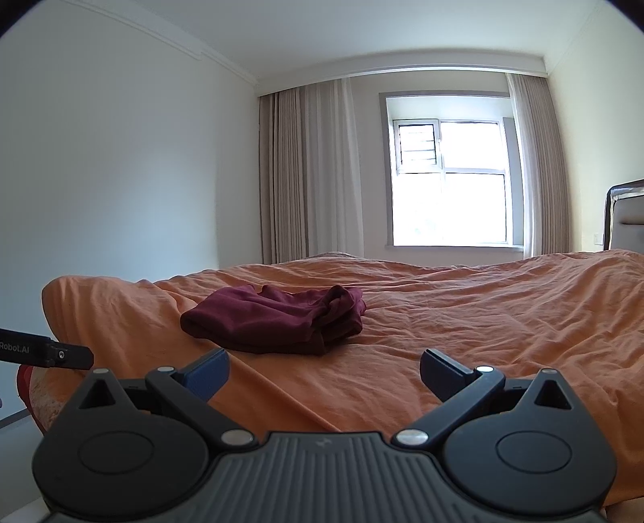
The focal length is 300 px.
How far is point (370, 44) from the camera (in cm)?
217.2
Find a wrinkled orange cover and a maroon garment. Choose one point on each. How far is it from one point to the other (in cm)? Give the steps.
Wrinkled orange cover: pixel (568, 313), depth: about 41.5 cm
Maroon garment: pixel (273, 320), depth: about 37.9 cm
Gap in the image plane: about 51.8 cm
Depth gap = 41.5 - 37.9 = 3.6 cm
Total distance = sqrt(gap in the image plane^2 + depth gap^2) = sqrt(51.8^2 + 3.6^2) = 51.9 cm
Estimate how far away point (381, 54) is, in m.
2.345
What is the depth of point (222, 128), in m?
2.440
